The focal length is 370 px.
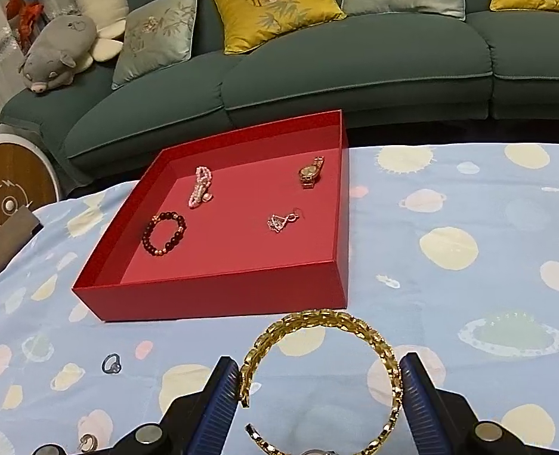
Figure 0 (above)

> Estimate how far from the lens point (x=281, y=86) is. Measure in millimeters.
~887 mm.
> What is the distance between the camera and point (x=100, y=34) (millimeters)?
~1387 mm.
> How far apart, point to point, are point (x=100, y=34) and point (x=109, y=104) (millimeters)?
~553 mm.
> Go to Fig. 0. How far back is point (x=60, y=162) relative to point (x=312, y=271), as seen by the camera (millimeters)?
~1021 mm.
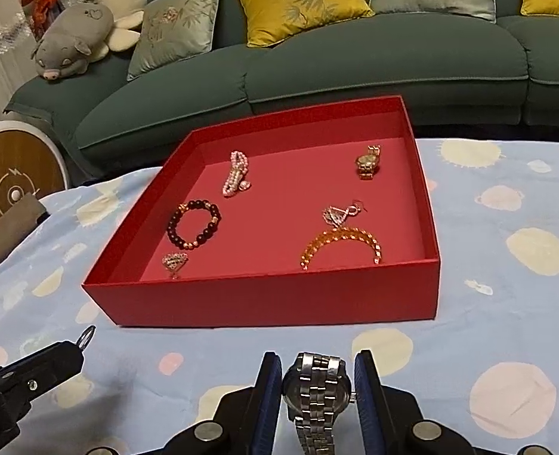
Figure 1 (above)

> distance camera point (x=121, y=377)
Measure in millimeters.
~230 mm.
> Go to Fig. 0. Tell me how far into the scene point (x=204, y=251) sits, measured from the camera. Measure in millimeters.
~355 mm.
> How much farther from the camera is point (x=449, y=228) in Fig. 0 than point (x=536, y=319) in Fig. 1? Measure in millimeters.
109 mm.
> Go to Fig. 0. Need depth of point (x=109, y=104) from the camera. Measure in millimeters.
~1172 mm.
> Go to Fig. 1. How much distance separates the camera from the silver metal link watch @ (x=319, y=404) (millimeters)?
~115 mm.
